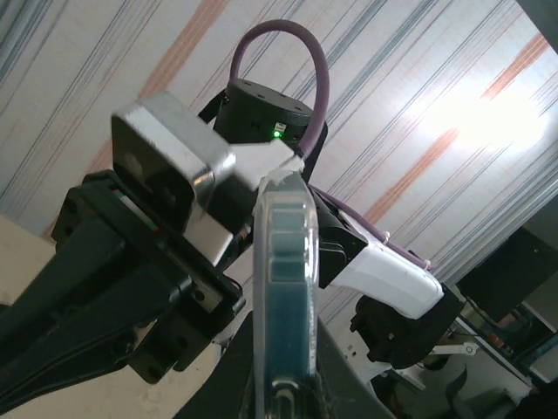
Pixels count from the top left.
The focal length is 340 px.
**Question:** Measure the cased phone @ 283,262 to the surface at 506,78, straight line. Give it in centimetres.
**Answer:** 83.8

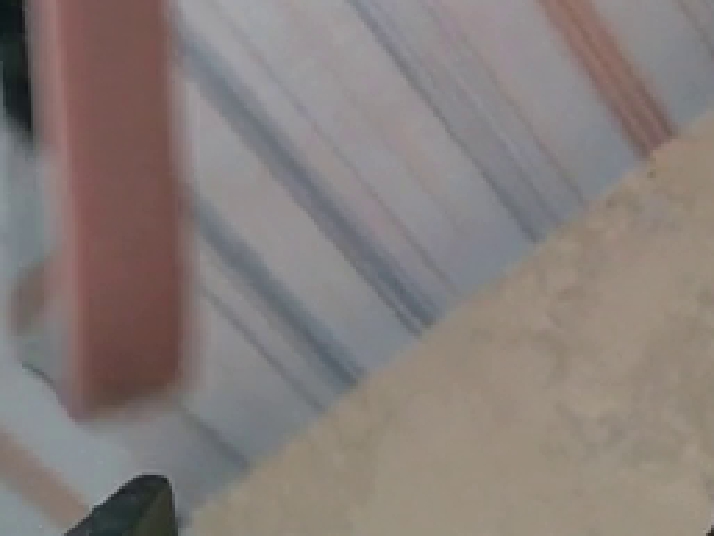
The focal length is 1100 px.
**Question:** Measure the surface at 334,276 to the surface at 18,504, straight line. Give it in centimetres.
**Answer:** 29.1

